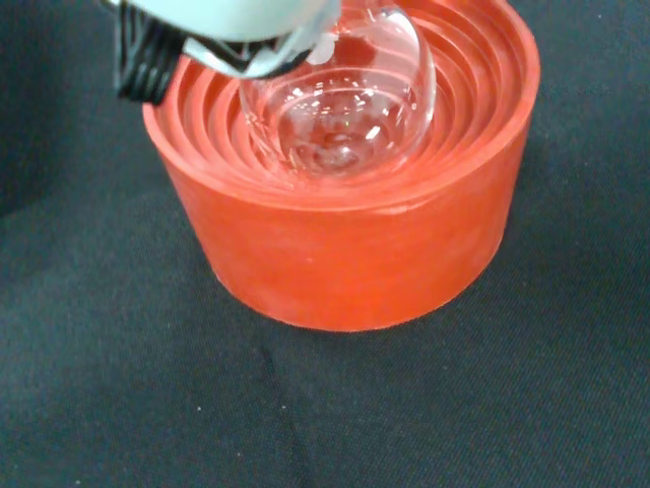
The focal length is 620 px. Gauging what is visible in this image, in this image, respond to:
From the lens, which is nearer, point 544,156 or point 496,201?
point 496,201

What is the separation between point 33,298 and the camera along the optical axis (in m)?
0.178

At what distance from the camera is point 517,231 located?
0.179 metres

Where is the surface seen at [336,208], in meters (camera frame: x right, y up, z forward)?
(0.002, 0.007, 0.124)

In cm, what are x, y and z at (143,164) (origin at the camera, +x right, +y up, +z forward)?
(-6.2, 2.7, 20.8)

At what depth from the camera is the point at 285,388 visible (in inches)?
6.08

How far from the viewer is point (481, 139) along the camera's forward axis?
0.462 feet

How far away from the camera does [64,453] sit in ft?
0.489

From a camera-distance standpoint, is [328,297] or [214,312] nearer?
[328,297]

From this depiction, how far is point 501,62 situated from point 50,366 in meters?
0.139

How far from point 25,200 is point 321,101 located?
111 mm

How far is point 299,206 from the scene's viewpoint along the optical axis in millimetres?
126

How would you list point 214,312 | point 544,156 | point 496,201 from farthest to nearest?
point 544,156 → point 214,312 → point 496,201

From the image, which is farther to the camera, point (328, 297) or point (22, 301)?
point (22, 301)

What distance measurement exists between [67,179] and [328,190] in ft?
0.338

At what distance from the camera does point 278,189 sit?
14.1 centimetres

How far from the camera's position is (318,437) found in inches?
5.76

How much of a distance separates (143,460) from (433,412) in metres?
0.069

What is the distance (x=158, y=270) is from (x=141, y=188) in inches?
1.39

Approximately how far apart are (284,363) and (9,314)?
0.080 metres

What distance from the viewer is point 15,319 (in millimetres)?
174

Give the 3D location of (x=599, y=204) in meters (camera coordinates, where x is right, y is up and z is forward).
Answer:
(0.079, 0.012, 0.182)

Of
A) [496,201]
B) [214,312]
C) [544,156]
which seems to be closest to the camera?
[496,201]
